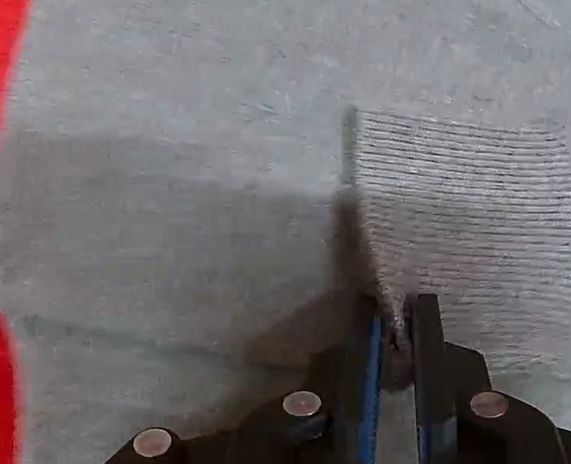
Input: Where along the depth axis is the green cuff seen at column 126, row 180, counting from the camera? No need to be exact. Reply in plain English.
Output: I don't see any green cuff in this image.
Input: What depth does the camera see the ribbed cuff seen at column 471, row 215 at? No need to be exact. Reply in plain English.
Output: Along the camera's viewing axis, the ribbed cuff seen at column 471, row 215 is 14 cm out.
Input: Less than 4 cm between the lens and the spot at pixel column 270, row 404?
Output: Nope.
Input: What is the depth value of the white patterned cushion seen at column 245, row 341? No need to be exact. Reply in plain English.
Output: I'd need a view that shows the white patterned cushion, and this one doesn't.
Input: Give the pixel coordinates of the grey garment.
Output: column 254, row 56
